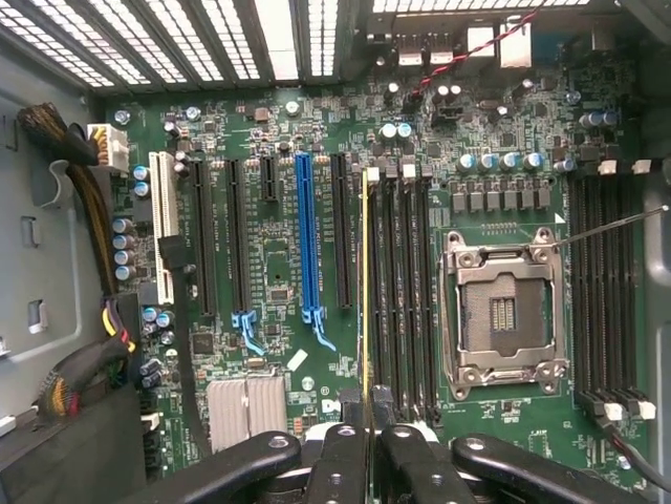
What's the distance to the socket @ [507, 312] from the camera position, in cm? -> Roughly 25.2 centimetres from the viewpoint.
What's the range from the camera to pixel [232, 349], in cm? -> Around 25.0 centimetres.
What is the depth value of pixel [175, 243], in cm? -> It's roughly 23.0 centimetres from the lens.
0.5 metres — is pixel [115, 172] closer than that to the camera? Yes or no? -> Yes.
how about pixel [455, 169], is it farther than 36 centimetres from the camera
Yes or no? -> No.
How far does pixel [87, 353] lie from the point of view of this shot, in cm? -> It's 18.5 centimetres away.
